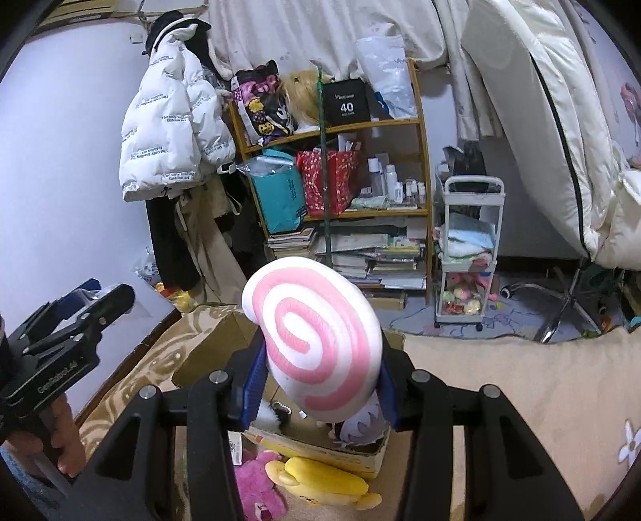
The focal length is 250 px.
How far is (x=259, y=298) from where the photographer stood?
113 millimetres

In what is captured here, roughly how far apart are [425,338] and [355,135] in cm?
76.8

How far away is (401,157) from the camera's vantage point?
948mm

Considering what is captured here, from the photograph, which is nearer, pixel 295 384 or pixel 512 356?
pixel 295 384

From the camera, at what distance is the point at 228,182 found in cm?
104.2

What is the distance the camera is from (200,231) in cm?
99.6

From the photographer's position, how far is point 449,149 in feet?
2.04

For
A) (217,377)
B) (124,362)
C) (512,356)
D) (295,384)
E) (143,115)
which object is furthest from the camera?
(124,362)

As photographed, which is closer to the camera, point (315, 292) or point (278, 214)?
point (315, 292)

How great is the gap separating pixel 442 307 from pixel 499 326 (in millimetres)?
274

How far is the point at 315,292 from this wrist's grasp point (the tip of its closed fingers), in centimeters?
3.8

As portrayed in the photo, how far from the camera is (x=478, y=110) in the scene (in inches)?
25.29

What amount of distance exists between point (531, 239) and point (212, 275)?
5.313ft

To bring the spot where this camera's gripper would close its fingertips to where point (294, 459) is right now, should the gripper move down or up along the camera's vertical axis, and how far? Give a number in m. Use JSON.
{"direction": "down", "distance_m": 0.156}

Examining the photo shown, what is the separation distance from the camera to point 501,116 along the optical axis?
1.858ft

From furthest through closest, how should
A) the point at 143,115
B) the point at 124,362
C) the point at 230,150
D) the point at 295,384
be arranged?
the point at 124,362 > the point at 230,150 > the point at 143,115 > the point at 295,384

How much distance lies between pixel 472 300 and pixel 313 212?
28.45 inches

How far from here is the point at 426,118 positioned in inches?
33.55

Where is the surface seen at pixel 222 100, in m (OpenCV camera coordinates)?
(-0.383, -0.650, 0.756)

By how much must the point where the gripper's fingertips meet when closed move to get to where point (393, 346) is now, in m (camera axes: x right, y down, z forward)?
(0.084, 0.057, 0.140)

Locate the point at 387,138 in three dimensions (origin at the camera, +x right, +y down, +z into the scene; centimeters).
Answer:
(29.7, -56.2, 95.6)

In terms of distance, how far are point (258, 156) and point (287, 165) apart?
5.26 inches

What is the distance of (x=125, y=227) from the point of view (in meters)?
0.91

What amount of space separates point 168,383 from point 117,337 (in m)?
0.91

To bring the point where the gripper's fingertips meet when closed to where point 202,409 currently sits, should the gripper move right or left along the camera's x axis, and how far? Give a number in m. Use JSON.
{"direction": "left", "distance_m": 0.036}

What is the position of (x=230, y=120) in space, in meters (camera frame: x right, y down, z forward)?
(-0.356, -0.581, 0.813)

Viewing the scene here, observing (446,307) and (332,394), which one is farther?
(446,307)
